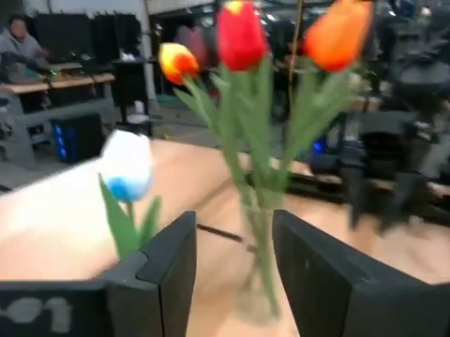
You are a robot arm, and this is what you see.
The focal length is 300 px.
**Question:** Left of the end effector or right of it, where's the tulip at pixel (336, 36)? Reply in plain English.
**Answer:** Relative to my fingers, the tulip at pixel (336, 36) is on my right.

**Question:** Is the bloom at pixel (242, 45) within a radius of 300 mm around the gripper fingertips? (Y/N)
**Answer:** Y

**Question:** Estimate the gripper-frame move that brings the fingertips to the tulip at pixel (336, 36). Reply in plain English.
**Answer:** In the end effector's own frame, reaching the tulip at pixel (336, 36) takes a move of 70 mm to the right, 71 mm up and 116 mm forward.

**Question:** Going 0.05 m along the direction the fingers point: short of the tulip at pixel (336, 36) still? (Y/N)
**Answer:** Y

